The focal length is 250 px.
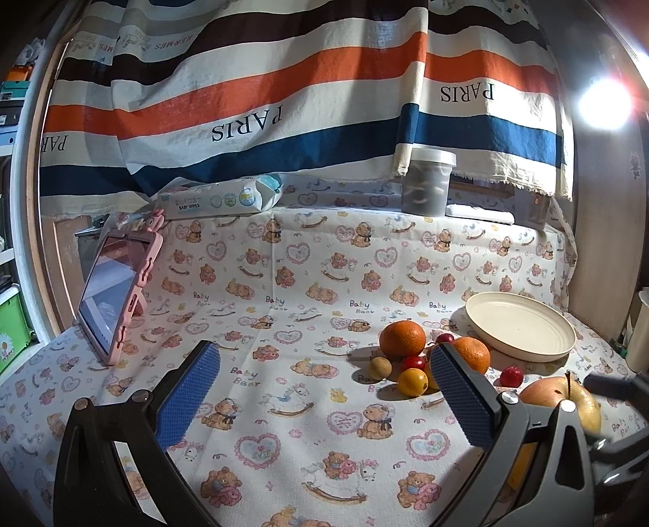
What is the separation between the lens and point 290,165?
374 mm

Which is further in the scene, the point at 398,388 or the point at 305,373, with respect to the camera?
the point at 305,373

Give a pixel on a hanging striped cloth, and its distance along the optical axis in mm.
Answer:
[284,81], 318 mm

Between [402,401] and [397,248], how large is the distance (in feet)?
0.762

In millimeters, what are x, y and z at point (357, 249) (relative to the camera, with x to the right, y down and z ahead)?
(51, -32, 366)

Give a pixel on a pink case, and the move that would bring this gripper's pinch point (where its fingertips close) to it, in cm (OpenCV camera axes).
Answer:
(118, 292), offset (-27.2, -0.6, 11.8)

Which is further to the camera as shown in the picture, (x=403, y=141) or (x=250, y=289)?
(x=250, y=289)

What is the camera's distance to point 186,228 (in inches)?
14.31

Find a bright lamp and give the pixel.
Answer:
[604, 103]

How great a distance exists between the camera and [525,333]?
0.270 meters

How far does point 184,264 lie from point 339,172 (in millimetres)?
306

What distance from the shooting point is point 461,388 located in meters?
0.075

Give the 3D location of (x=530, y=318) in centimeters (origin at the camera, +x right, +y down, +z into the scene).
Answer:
(34.6, 8.0, 30.1)

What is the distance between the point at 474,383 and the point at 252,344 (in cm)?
26.3

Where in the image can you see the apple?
(560, 395)

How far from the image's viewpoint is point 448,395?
84 millimetres

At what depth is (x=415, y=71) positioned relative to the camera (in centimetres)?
26.2

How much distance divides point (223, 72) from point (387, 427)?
0.502 meters

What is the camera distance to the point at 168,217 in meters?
0.359

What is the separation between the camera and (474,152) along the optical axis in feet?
1.125

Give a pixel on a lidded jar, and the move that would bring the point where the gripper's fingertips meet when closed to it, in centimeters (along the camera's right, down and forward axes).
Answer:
[430,183], offset (16.7, -17.1, 21.4)
